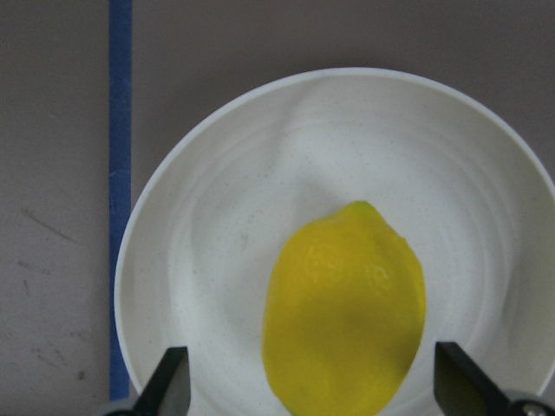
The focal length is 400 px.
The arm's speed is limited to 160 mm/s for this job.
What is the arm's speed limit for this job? 160 mm/s
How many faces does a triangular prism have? Five.
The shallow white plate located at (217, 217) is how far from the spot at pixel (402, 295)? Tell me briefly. Roughly 8.9 cm.
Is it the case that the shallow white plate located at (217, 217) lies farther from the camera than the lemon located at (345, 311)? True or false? true
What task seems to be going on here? The gripper seems to be picking up a yellow fruit from a white dish, or placing it there.
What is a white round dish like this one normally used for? Holding or serving food.
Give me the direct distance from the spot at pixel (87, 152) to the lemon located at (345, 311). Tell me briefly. roughly 13.5 cm
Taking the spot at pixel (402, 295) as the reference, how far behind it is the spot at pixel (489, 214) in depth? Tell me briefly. Looks like 5.0 cm.
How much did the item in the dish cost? Can't tell from the photo.
